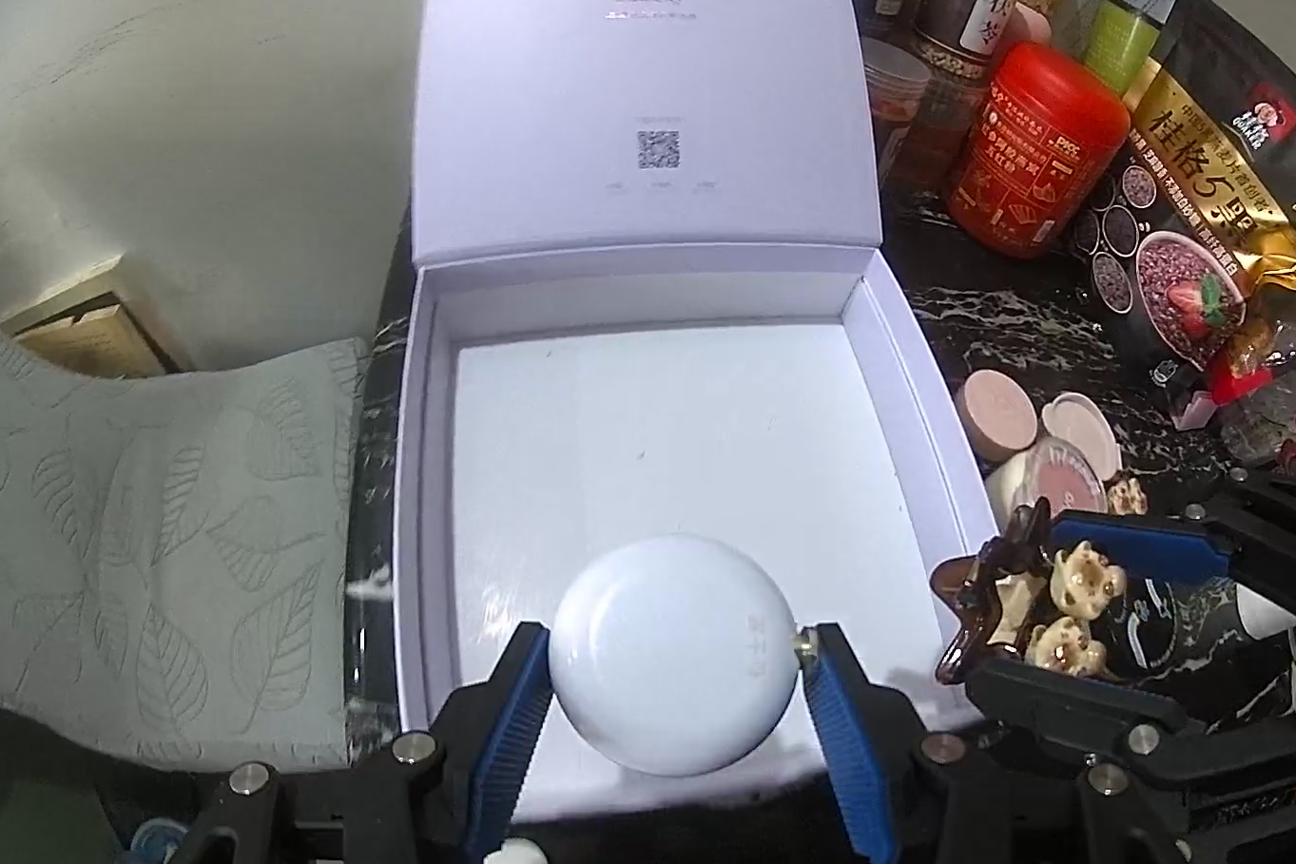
The open white gift box at (x=434, y=476) is offset from the round white compact case at (x=670, y=651), in the camera's directions, by 4.1 in left, 1.3 in up and 5.1 in forward.
Toward the round white compact case at (x=670, y=651), the red tin at (x=1031, y=144) must move in the image in this vertical direction: down.
Compared with the red tin at (x=1031, y=144), the open white gift box at (x=434, y=476) sits to the left in the photo.
the round white compact case at (x=670, y=651) is the destination; in depth from the camera, the red tin at (x=1031, y=144) goes closer
